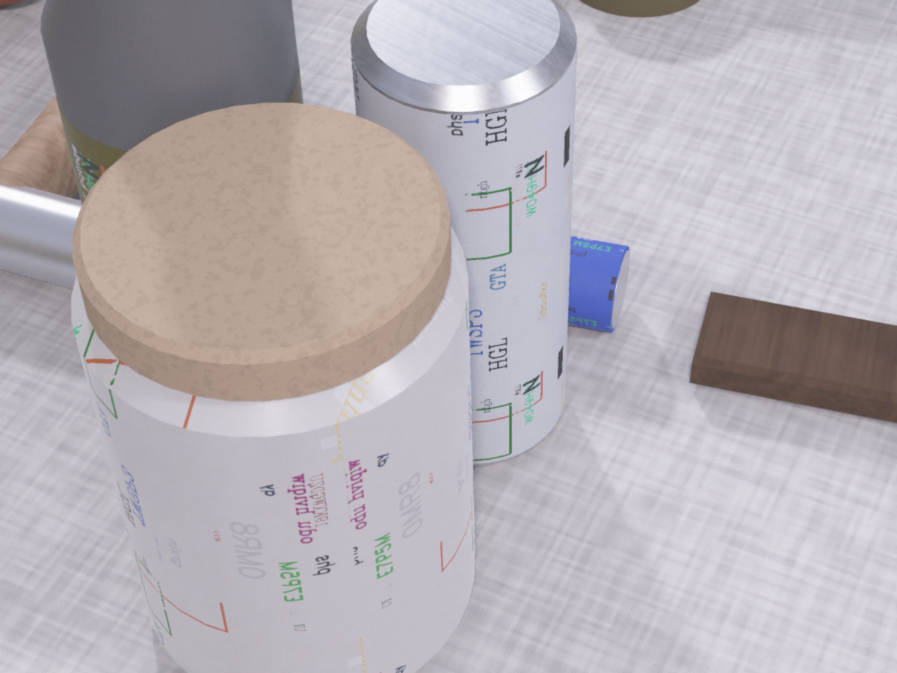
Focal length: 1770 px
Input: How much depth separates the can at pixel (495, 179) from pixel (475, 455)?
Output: Around 7.3 centimetres, I think.
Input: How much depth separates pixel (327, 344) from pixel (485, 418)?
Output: Around 12.4 centimetres, I think.
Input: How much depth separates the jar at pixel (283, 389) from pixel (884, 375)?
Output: Around 14.3 centimetres, I think.
